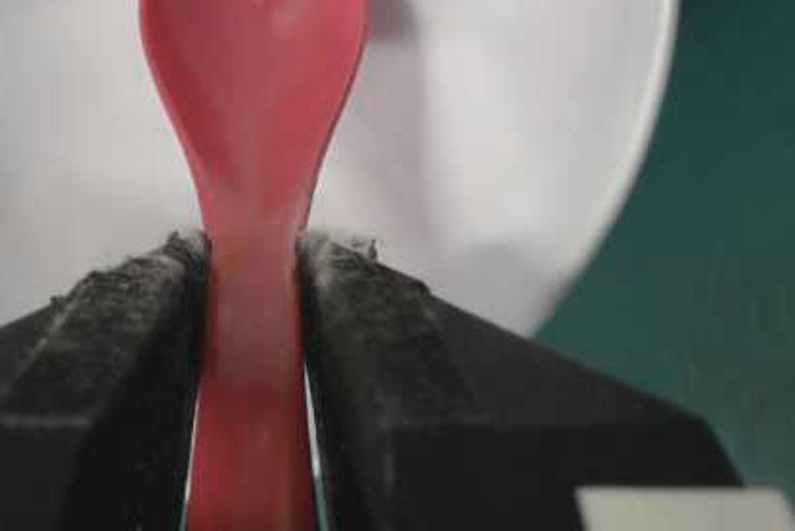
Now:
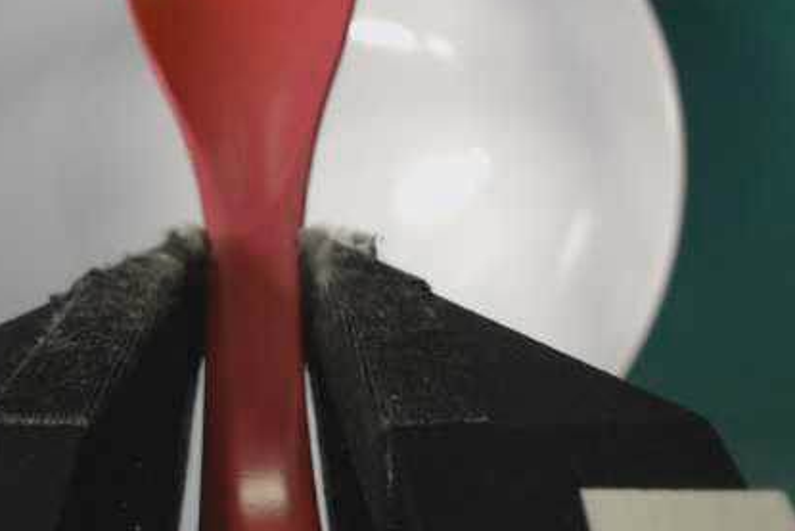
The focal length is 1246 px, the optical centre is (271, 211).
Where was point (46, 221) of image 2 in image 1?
out of view
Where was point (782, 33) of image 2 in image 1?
out of view
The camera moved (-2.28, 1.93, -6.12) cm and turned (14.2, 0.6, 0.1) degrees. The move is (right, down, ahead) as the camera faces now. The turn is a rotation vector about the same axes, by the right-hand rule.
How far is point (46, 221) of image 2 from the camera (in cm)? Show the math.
Match in image 1: out of view, so can't triangulate
Depth ≈ 28.2 cm
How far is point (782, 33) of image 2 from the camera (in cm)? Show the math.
Match in image 1: out of view, so can't triangulate
Depth ≈ 30.1 cm
